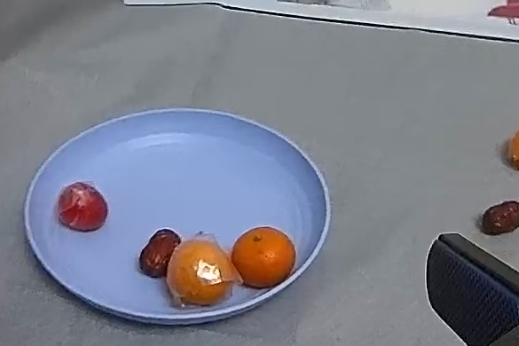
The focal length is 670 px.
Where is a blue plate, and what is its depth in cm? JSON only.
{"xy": [166, 140], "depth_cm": 50.2}
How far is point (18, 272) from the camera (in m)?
0.40
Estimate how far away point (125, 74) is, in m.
0.60
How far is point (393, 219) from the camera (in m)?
0.44
